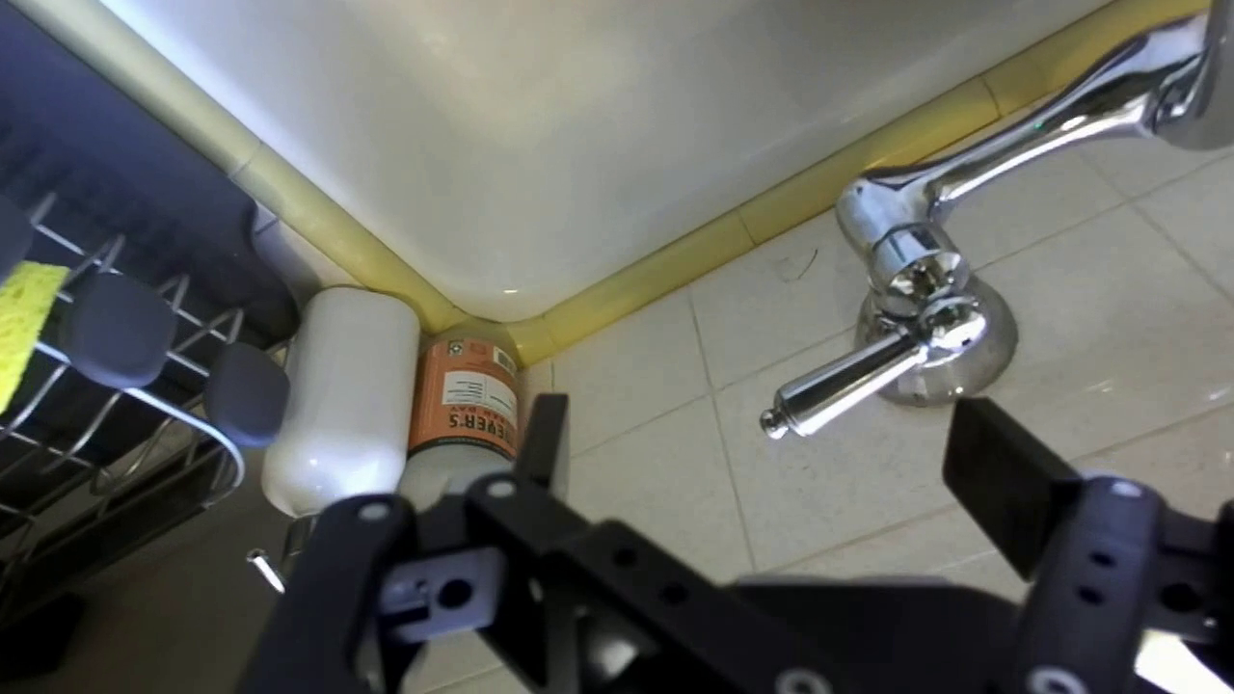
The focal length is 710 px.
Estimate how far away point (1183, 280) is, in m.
0.295
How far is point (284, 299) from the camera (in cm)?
40.3
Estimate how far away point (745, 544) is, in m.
0.334
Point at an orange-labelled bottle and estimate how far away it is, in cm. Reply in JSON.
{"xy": [469, 395], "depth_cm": 42.2}
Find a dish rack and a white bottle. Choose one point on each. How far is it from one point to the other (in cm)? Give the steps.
Dish rack: at (117, 327), depth ~ 28.9 cm
White bottle: at (346, 385), depth ~ 37.8 cm
Difference in the image plane ~ 6.5 cm
Depth difference = 37.8 - 28.9 = 8.9 cm
Straight-line distance = sqrt(difference in the image plane**2 + depth difference**2) = sqrt(6.5**2 + 8.9**2) = 11.0 cm
